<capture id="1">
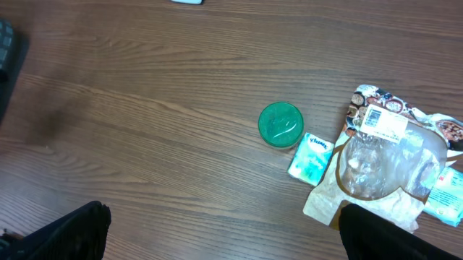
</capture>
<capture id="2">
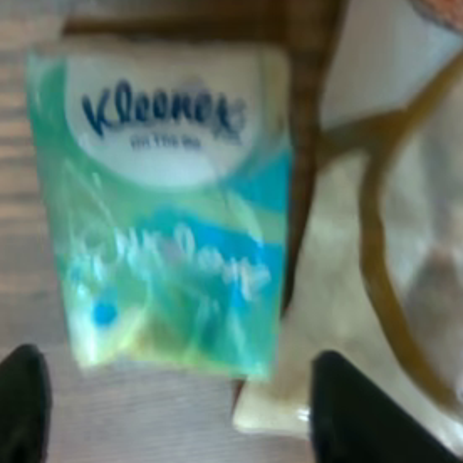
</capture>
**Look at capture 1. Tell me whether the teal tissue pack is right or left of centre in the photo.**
right

